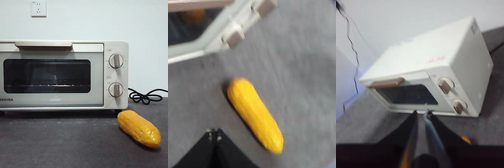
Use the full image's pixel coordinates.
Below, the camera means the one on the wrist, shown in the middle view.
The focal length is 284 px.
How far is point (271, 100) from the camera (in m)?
0.533
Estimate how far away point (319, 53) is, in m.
0.714
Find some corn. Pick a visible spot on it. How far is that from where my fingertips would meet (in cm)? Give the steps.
Where the fingertips would meet: at (216, 149), depth ≈ 12.3 cm
Corn: at (256, 115), depth ≈ 44.6 cm
Forward = object depth - fingertip depth = 44.6 - 12.3 = 32.3 cm
Right of the fingertips ≈ 6.4 cm
Down from the fingertips ≈ 2.4 cm
Distance = √(forward² + right² + down²) = √(32.3² + 6.4² + 2.4²) = 33.0 cm
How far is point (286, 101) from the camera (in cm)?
55.2
